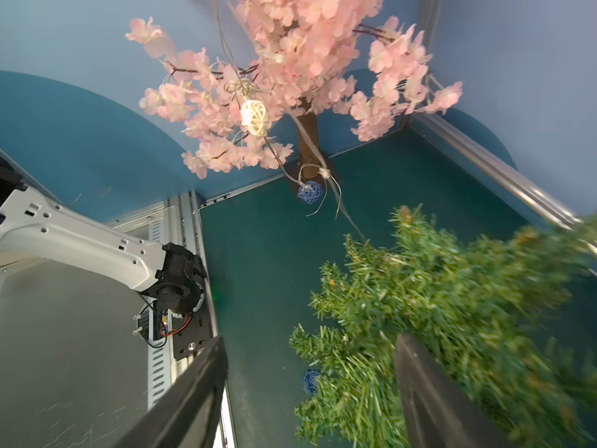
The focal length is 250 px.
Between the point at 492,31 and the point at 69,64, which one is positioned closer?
the point at 69,64

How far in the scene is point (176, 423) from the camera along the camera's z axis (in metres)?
0.065

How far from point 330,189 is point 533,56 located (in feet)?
1.616

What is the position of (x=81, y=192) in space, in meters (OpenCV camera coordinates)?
(-0.537, -0.075, 0.633)

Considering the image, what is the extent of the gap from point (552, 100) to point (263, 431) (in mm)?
766

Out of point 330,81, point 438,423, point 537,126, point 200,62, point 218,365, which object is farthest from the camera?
point 537,126

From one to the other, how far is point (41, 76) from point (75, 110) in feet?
0.219

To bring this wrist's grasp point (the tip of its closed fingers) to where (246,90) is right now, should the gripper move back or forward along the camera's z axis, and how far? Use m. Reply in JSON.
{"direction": "forward", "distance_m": 0.260}

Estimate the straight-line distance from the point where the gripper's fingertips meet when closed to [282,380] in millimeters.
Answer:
414

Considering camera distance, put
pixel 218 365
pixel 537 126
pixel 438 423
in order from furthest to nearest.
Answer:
pixel 537 126, pixel 218 365, pixel 438 423

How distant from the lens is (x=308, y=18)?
353 mm

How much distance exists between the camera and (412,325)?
7.68 inches

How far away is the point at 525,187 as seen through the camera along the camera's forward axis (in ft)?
1.752

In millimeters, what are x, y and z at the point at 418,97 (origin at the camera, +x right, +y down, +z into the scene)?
(186, -182, 373)

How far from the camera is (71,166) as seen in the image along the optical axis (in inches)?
23.04

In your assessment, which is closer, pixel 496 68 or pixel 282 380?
pixel 282 380

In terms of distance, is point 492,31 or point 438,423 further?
point 492,31

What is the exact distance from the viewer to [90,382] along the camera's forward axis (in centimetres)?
48.9

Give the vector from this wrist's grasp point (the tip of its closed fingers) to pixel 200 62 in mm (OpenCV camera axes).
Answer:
(-140, -258, 249)

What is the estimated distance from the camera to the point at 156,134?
0.602 metres

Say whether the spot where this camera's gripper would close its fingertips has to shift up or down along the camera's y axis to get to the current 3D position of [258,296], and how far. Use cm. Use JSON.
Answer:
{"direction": "down", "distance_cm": 9.8}

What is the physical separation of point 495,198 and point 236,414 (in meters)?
0.731

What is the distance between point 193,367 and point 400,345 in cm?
7.0

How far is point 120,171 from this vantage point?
2.080ft

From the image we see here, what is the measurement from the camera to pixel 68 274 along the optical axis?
0.637m

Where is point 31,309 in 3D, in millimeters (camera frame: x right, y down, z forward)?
(-602, 179, 592)

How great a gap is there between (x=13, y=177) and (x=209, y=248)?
0.374 meters
